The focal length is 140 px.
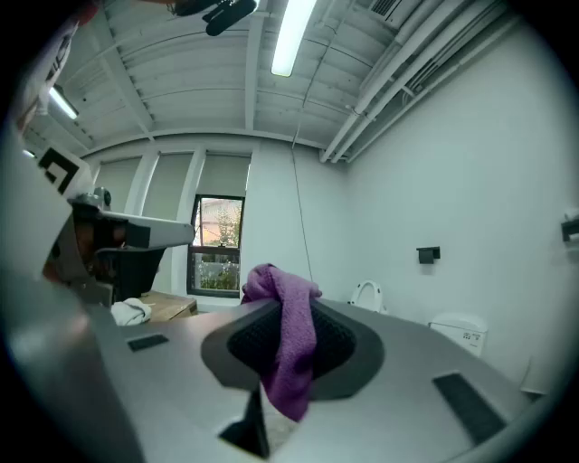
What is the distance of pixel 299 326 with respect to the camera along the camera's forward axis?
83 mm

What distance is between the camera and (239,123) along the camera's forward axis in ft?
5.199

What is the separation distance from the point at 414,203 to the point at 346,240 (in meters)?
1.045

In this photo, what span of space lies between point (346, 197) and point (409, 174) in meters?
1.059

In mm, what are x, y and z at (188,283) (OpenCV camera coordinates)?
(-1478, 725, 1560)

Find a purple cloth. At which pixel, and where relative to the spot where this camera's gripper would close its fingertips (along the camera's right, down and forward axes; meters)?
(288, 335), offset (0.003, 0.018, -0.027)

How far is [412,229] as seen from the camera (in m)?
1.036

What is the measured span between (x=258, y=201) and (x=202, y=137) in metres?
1.458

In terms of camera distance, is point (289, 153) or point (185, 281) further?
point (289, 153)

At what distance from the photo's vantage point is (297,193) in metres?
1.847

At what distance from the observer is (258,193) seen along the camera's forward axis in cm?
169.8

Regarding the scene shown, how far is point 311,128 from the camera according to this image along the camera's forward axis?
1778 millimetres

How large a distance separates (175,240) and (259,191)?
67.04 inches

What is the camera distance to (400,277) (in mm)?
1118

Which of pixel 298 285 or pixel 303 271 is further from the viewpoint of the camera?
pixel 303 271

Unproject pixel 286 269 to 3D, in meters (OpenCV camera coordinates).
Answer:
(-0.099, 0.466, 1.619)

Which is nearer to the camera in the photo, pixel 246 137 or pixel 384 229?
pixel 384 229

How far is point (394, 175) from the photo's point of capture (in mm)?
1228
